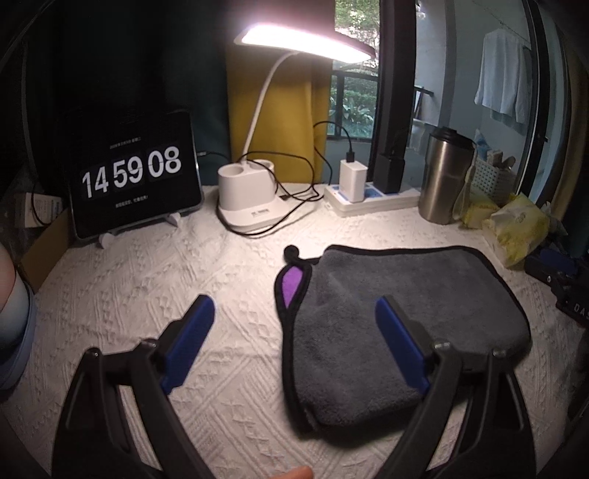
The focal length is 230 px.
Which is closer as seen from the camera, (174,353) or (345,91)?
(174,353)

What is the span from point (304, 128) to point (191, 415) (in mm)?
387

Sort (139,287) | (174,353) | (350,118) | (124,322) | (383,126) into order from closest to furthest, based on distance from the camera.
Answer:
(174,353)
(124,322)
(139,287)
(383,126)
(350,118)

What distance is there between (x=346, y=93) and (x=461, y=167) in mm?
1953

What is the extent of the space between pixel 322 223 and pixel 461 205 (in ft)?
0.822

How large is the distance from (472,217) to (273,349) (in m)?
0.403

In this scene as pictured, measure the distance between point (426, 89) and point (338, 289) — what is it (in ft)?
8.116

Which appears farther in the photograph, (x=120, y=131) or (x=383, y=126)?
(x=383, y=126)

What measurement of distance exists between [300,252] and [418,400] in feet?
0.697

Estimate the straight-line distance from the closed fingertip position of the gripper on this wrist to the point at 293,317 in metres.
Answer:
0.069

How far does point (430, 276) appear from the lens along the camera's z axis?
23.5cm

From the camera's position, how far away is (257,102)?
0.908ft

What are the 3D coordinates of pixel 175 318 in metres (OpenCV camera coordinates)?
(-0.118, 0.080, 0.194)

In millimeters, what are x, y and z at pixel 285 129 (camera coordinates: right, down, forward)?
(-12, -171, 327)

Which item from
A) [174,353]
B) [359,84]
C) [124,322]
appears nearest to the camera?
[174,353]

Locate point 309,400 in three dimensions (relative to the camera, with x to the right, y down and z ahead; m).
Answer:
(0.011, 0.110, 0.124)

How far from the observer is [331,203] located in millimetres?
377

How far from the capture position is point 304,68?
0.258 m

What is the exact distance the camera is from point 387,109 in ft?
1.436

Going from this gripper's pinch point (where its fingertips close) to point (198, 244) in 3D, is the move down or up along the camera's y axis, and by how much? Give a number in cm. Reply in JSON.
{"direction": "up", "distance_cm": 2.5}

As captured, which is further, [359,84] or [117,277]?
[359,84]

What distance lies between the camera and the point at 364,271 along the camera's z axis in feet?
0.791

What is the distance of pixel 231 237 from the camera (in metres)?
0.301

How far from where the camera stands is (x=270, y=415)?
0.428 ft

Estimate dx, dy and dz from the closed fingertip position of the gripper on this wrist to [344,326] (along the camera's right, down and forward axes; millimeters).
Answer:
(44, 41, 49)

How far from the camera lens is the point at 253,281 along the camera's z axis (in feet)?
0.796

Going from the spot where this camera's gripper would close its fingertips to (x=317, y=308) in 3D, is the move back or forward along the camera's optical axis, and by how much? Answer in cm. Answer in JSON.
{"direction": "forward", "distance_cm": 6.2}
